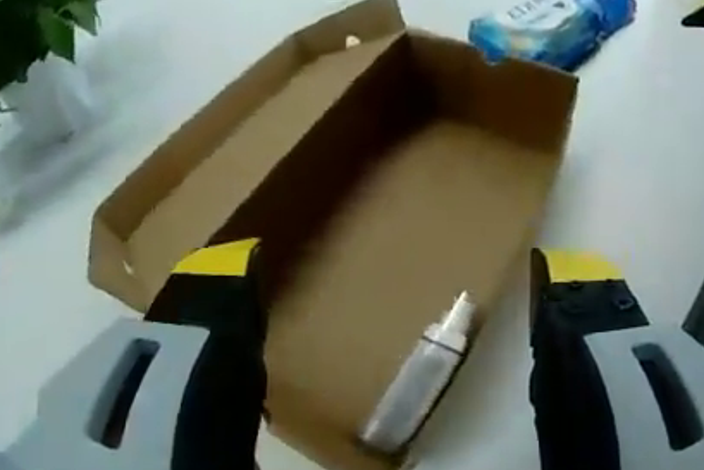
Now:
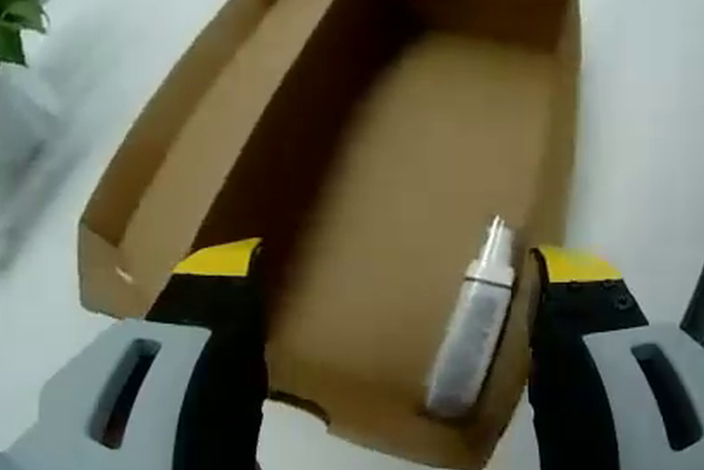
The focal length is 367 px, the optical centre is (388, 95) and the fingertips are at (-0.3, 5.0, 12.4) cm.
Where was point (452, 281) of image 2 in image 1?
[413, 337]
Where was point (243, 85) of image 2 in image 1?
[265, 133]
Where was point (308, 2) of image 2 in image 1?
[337, 72]
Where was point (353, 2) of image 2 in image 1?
[376, 81]
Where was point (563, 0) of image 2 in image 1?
[564, 107]
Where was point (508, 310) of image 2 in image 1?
[455, 372]
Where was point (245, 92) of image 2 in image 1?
[265, 140]
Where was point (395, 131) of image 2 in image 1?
[391, 203]
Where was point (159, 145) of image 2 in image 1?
[180, 166]
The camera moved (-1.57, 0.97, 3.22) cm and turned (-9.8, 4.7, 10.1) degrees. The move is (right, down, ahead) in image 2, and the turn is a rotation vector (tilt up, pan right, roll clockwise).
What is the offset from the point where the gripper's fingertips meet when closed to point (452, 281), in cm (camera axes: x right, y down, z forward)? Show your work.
In image 1: (413, 337)
Lens distortion: too large to triangulate
Depth ≈ 19.6 cm
Right of the camera ≈ 3.8 cm
Down from the camera ≈ 11.1 cm
Offset = (right, down, depth) - fingertips = (3.8, 11.1, 19.6) - (-0.3, 5.0, 12.4) = (4.1, 6.1, 7.2) cm
Between the fingers? no
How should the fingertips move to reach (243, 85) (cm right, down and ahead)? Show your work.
In image 1: (265, 133)
Lens distortion: too large to triangulate
Depth ≈ 24.1 cm
Right of the camera ≈ -10.1 cm
Down from the camera ≈ -0.7 cm
Offset = (right, down, depth) - fingertips = (-10.1, -0.7, 24.1) - (-0.3, 5.0, 12.4) = (-9.8, -5.7, 11.7) cm
Between the fingers? no
